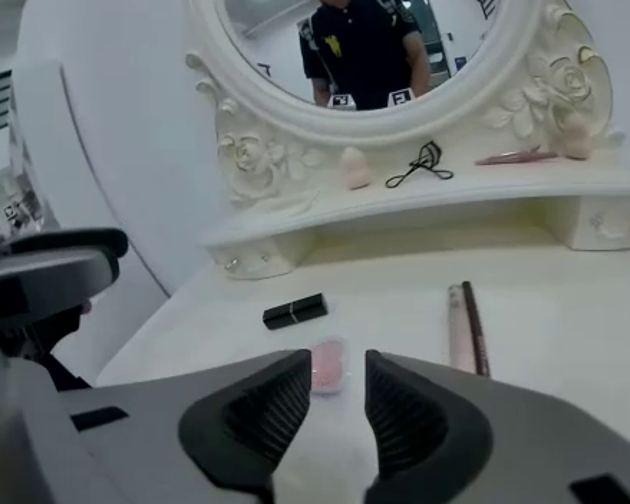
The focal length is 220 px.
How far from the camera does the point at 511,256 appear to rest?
19.5 cm

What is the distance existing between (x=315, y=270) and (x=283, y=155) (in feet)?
0.665

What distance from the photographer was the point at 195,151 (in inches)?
17.65

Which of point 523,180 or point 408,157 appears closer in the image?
point 523,180

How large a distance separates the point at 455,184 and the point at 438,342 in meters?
0.161

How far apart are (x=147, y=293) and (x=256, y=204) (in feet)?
3.378

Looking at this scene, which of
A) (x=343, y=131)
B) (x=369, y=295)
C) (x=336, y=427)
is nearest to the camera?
(x=336, y=427)

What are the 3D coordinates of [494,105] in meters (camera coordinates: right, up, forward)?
(0.227, 0.189, 0.191)

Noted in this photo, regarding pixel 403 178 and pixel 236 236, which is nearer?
pixel 403 178

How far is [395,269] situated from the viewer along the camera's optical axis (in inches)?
10.34

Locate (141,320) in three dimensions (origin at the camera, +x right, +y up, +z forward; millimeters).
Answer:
(-910, -361, 967)

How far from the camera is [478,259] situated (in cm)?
21.6

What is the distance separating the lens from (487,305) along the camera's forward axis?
166mm

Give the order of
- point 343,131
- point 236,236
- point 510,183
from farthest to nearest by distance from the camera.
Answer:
point 236,236 → point 343,131 → point 510,183

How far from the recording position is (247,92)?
0.976ft

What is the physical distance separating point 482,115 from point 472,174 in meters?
0.095

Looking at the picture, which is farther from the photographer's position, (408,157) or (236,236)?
(236,236)

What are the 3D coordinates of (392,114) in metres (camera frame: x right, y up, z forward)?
(0.099, 0.182, 0.245)

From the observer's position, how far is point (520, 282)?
16.5 centimetres

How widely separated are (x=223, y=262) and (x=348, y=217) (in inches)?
9.70

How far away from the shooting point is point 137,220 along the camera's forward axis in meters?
0.770

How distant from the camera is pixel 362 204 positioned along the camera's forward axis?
238 mm

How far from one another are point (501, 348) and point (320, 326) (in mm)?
173
